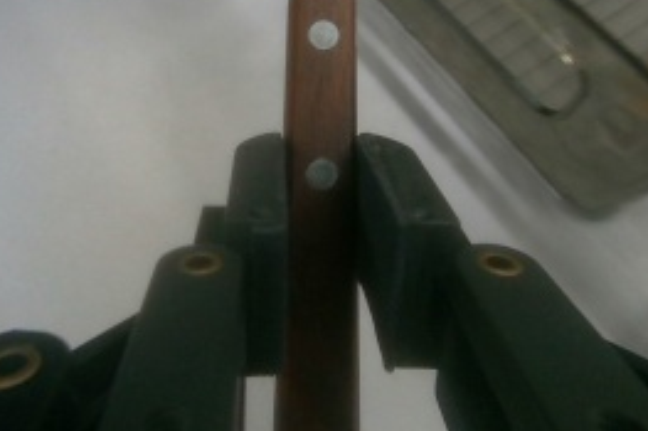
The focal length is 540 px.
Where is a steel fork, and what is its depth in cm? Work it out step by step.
Position in the image: (319, 129)
Edge pixels: (287, 140), (353, 140)
Apparent size = 353 - 287 = 66 px
Actual size ≈ 1.1 cm
Distance from the camera = focal length · actual size / apparent size = 540 · 1.1 / 66 = 9.0 cm
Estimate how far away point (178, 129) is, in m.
0.222
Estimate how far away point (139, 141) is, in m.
0.221
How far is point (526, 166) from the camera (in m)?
0.203
